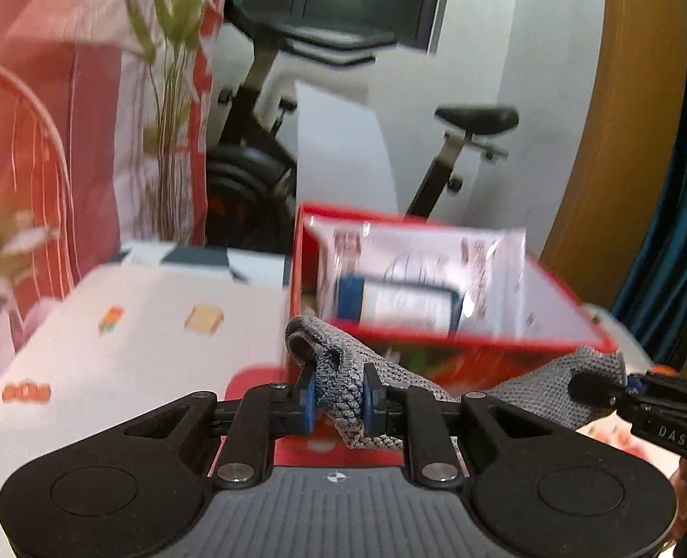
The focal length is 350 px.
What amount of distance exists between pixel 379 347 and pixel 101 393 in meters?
0.262

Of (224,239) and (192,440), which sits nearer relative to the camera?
(192,440)

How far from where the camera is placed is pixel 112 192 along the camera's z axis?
1.423 feet

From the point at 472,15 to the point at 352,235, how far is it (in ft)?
3.800

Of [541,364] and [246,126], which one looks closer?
[541,364]

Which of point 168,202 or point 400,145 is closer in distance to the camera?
point 168,202

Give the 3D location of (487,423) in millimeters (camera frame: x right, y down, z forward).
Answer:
(36, 36, 76)

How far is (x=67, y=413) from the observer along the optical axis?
0.223 meters

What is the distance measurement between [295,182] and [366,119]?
34.3cm

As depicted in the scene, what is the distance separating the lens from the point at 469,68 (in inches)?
40.86

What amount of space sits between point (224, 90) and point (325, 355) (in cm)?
93.5

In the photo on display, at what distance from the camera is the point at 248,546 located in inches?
1.56

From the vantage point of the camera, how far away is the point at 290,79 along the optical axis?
1046 mm

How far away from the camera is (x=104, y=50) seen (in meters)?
0.294

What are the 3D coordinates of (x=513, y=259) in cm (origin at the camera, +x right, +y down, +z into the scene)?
(22.5, -2.7, 42.2)

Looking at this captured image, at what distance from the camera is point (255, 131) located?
2.884ft

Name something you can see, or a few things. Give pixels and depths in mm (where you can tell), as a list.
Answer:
- white patterned tablecloth [135, 327]: 344 mm
- exercise bike [474, 118]: 838 mm
- tall green plant [172, 67]: 498 mm
- open red box [483, 341]: 228 mm
- plastic-wrapped package [418, 272]
- grey knitted cloth [539, 388]: 185 mm

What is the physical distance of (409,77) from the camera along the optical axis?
3.488ft
